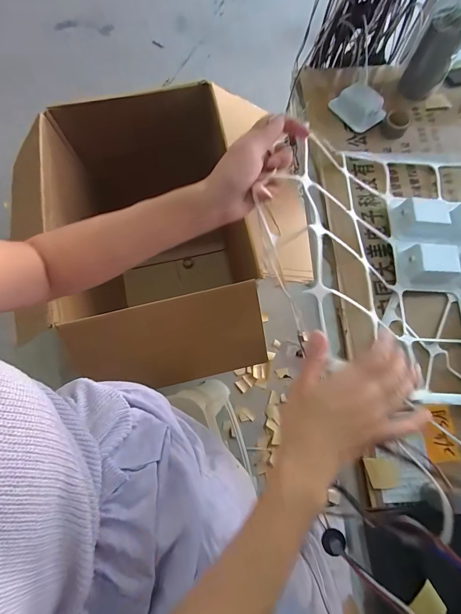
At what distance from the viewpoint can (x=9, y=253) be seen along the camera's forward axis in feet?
0.990

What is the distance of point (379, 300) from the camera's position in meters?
0.426

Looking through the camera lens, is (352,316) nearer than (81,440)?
No

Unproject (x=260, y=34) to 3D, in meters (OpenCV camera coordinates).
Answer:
(0.166, -1.508, 1.742)

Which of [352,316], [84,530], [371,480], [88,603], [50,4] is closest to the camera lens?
[84,530]

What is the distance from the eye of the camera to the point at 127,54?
1487mm

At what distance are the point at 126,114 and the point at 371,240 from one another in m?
0.657

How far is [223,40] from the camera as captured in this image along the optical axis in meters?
1.454

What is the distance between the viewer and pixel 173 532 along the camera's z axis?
0.338 m

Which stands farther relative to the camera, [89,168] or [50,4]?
[50,4]

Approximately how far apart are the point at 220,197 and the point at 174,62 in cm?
156.6

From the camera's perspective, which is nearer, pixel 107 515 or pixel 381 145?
pixel 107 515

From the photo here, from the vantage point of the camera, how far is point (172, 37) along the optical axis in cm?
141.4

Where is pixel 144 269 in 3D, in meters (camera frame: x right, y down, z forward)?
(-0.304, -0.133, 1.117)

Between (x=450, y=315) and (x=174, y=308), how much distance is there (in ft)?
1.426

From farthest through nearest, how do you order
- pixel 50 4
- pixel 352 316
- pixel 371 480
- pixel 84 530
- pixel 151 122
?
pixel 50 4, pixel 151 122, pixel 352 316, pixel 371 480, pixel 84 530

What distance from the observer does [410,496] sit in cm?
35.8

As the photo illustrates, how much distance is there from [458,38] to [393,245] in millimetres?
301

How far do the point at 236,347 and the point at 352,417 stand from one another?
36.3 centimetres

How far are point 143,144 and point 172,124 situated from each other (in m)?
0.092

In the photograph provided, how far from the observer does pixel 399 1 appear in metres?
0.467

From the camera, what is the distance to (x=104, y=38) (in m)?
1.456

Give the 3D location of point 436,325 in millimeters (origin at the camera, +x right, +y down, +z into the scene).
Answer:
(270, 25, 413)
